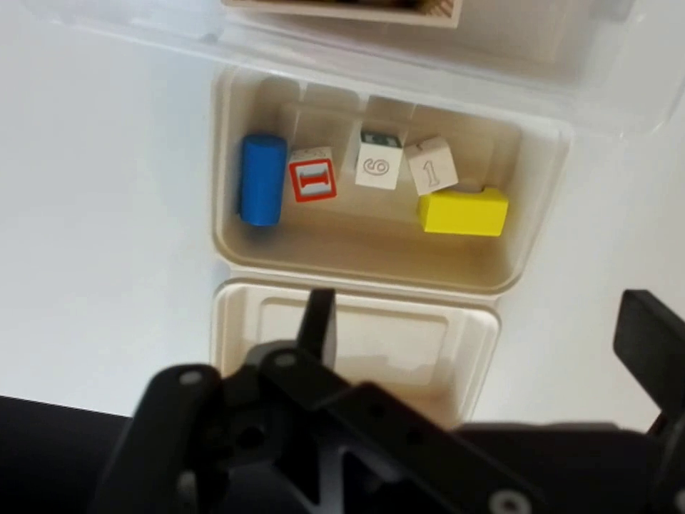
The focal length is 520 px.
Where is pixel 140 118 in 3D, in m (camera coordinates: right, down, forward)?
(-0.142, -0.097, 0.379)

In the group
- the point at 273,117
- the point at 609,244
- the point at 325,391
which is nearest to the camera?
the point at 325,391

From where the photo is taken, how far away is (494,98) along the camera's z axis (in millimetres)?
374

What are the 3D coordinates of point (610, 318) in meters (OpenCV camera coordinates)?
(0.247, 0.056, 0.468)

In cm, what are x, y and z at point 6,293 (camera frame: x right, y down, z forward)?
(-26.8, 3.0, 43.9)

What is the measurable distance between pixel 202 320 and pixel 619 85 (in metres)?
0.38

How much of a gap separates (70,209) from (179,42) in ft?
0.50

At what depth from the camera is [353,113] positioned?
1.244 feet

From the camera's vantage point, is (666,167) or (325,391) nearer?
(325,391)

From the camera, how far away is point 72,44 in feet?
1.17

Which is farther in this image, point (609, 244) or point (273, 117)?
point (609, 244)

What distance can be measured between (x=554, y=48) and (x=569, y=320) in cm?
23.8

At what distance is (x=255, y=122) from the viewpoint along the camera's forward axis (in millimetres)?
379

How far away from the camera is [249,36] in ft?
1.08

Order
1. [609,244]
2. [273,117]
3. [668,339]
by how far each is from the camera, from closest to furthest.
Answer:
[668,339]
[273,117]
[609,244]

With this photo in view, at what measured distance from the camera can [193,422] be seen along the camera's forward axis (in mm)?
97

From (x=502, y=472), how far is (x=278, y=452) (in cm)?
5.6

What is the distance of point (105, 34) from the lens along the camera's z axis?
35.5cm

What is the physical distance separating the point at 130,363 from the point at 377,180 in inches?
10.86

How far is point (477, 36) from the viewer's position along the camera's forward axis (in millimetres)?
357

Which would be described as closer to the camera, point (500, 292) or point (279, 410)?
point (279, 410)

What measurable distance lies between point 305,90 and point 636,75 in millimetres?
242

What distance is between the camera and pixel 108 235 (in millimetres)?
418
